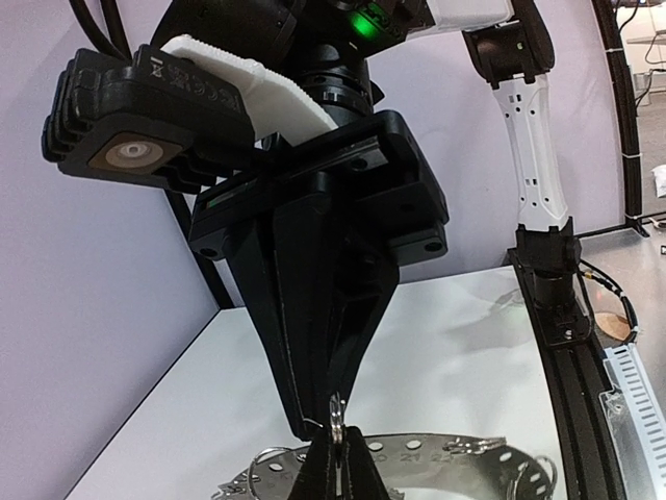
(1) Estimate the camera's range to the surface at 399,219. Measure in metres.
Solution: approx. 0.139 metres
(2) Which has more distance from the camera: the surface at 34,119 or the surface at 613,424?
Solution: the surface at 34,119
(3) The surface at 367,139 or the surface at 18,205, which one's closer?
Solution: the surface at 367,139
(4) The surface at 106,279: less than 0.8 metres from camera?
Solution: yes
(5) In this picture, how far from the camera is the surface at 395,239? Measure in metres.
Solution: approx. 0.146 metres
(6) In the actual world, the surface at 613,424 is how far from the surface at 34,119? Measure in metres.
Solution: approx. 0.994 metres
